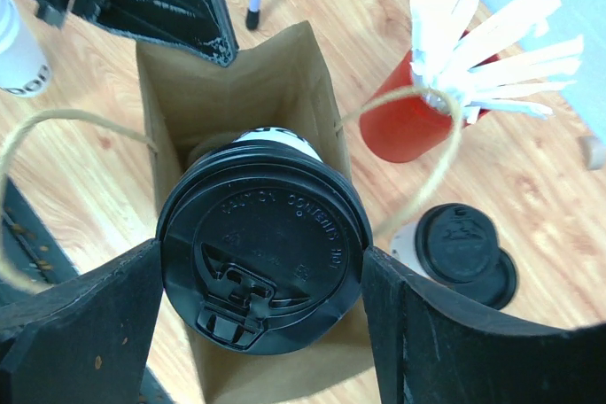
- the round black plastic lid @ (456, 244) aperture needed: 0.09 meters
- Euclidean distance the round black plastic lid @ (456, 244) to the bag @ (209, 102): 0.28 meters
